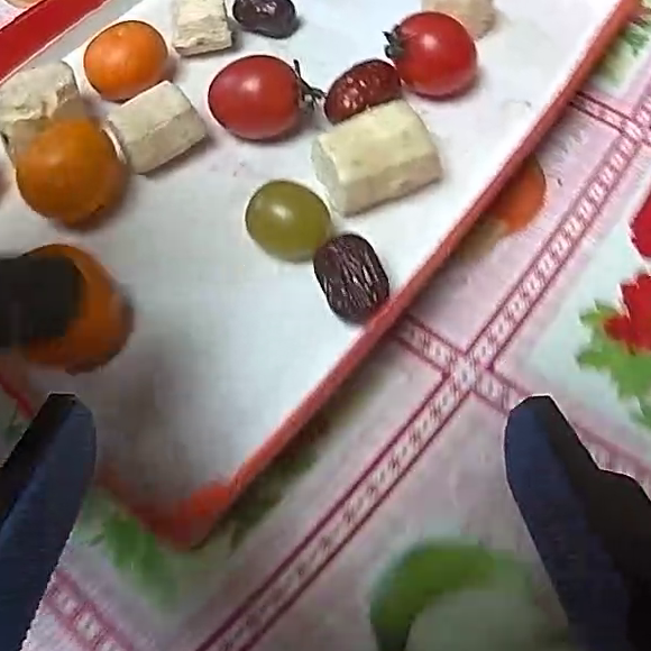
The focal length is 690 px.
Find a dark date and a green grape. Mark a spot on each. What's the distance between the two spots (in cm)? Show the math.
Dark date: at (271, 14), depth: about 27.5 cm
Green grape: at (289, 221), depth: about 20.5 cm
Difference across the image: about 8.6 cm
Depth difference = 27.5 - 20.5 = 7.0 cm
Distance = sqrt(difference across the image^2 + depth difference^2) = sqrt(8.6^2 + 7.0^2) = 11.1 cm
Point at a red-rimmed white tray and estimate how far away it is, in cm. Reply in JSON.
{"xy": [239, 348], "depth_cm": 19.9}
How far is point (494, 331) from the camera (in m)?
0.197
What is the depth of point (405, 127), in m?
0.212
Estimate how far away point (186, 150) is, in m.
0.248
